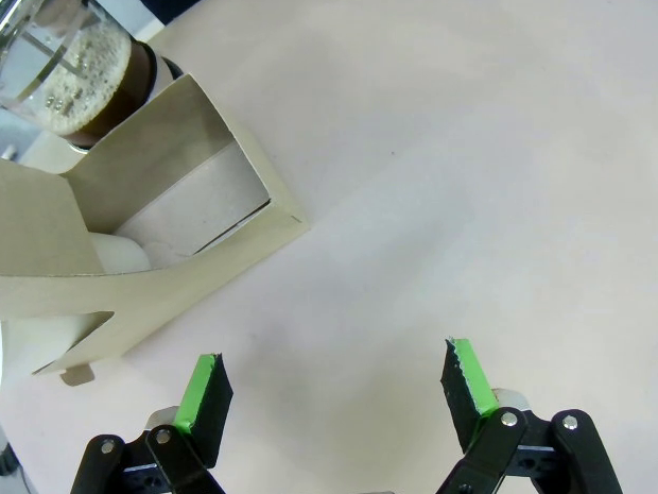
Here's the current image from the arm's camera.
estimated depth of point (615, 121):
0.22 m
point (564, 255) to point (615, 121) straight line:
0.12 m
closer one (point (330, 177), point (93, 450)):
point (93, 450)
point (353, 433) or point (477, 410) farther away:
point (353, 433)
